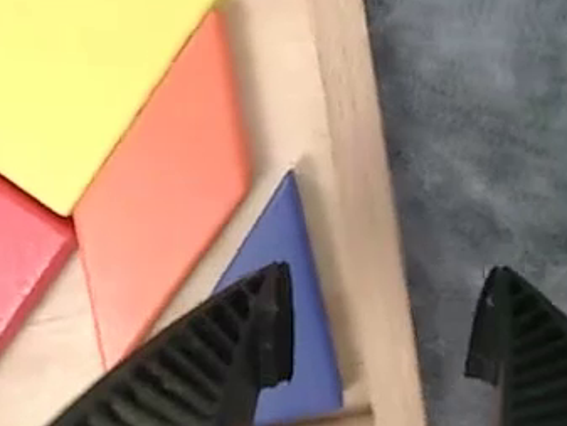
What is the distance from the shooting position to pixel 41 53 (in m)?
0.156

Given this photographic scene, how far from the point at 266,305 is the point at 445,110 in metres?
0.061

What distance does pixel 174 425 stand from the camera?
9.6cm

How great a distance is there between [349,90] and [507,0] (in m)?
0.038

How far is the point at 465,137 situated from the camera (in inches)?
6.10

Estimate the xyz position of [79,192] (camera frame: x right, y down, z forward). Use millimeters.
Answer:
(-41, -4, 158)

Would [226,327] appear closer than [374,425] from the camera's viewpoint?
Yes

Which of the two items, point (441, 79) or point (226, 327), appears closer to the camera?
point (226, 327)

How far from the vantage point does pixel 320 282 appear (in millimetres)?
159

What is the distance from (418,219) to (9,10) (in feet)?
0.305

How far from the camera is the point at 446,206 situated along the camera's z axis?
15.7 centimetres

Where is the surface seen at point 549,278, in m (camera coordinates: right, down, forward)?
(0.056, 0.014, 0.158)

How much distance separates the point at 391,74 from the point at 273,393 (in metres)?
0.070

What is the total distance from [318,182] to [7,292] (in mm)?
67

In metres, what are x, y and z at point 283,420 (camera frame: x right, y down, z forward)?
(0.000, 0.043, 0.162)

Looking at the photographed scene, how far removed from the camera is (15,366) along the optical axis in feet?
0.555

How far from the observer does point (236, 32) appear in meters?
0.154

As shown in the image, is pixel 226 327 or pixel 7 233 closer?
pixel 226 327

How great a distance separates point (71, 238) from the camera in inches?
6.30

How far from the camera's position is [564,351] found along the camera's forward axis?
108 mm
